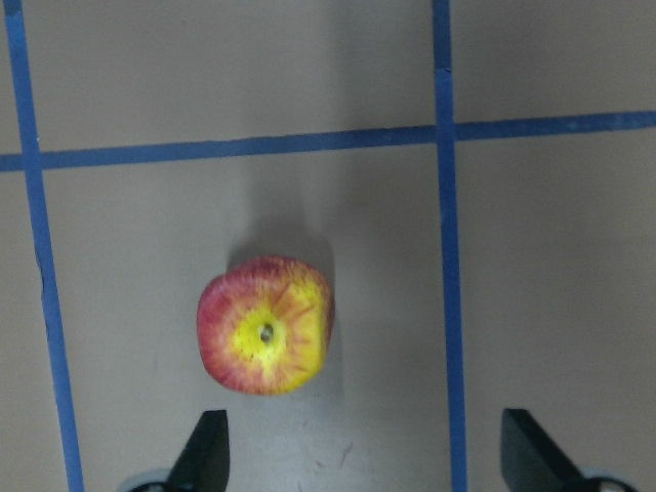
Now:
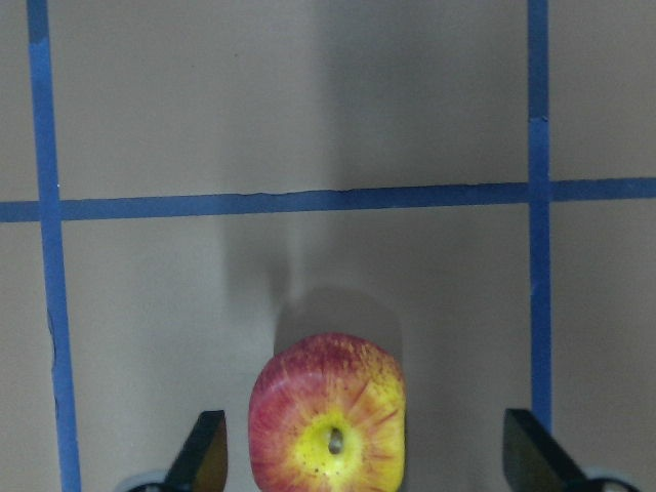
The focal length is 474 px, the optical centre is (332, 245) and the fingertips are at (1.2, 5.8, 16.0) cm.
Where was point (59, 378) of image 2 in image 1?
[48, 304]
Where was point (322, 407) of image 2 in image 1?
[253, 304]
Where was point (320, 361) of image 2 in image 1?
[252, 270]
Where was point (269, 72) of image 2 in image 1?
[212, 35]
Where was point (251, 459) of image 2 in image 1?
[200, 348]
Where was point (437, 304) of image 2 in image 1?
[361, 231]
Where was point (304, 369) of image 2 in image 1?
[239, 276]
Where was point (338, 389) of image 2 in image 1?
[265, 289]
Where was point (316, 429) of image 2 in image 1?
[250, 324]
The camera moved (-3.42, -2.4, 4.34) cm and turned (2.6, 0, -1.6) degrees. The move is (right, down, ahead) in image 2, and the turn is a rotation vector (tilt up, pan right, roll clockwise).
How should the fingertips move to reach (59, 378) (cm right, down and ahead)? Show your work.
In image 1: (48, 304)
Lens distortion: small
Corrected for the turn = (48, 304) rotated by (-2.6, 0, 1.6) degrees = (44, 318)
Disparity in y = 318 - 378 = -60 px
Pixels from centre = 318 - 245 = 73 px
Depth = (focal length * move down - pixels from centre * move ahead) / disparity = (474 * (-2.4) - 73 * 4.34) / (-60) = (-1137.6 - 316.82) / (-60) = -1454.42 / (-60) = 24.2 cm
Right of the camera = (x - centre x) * depth / focal length = (59 - 332) * 24.2 / 474 = -13.9 cm
Down from the camera = (y - centre y) * depth / focal length = (378 - 245) * 24.2 / 474 = 6.8 cm
Offset = (right, down, depth) - fingertips = (-13.9, 6.8, 24.2) - (1.2, 5.8, 16.0) = (-15.1, 1.0, 8.2) cm
Between the fingers? no
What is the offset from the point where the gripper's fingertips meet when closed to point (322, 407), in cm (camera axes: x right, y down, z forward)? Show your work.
In image 1: (253, 304)
Lens distortion: small
Corrected for the turn = (253, 304) rotated by (-2.6, 0, 1.6) degrees = (251, 324)
Disparity in y = 324 - 407 = -83 px
Pixels from centre = 324 - 245 = 79 px
Depth = (focal length * move down - pixels from centre * move ahead) / disparity = (474 * (-2.4) - 79 * 4.34) / (-83) = (-1137.6 - 342.86) / (-83) = -1480.46 / (-83) = 17.8 cm
Right of the camera = (x - centre x) * depth / focal length = (322 - 332) * 17.8 / 474 = -0.4 cm
Down from the camera = (y - centre y) * depth / focal length = (407 - 245) * 17.8 / 474 = 6.1 cm
Offset = (right, down, depth) - fingertips = (-0.4, 6.1, 17.8) - (1.2, 5.8, 16.0) = (-1.6, 0.3, 1.8) cm
Between the fingers? no
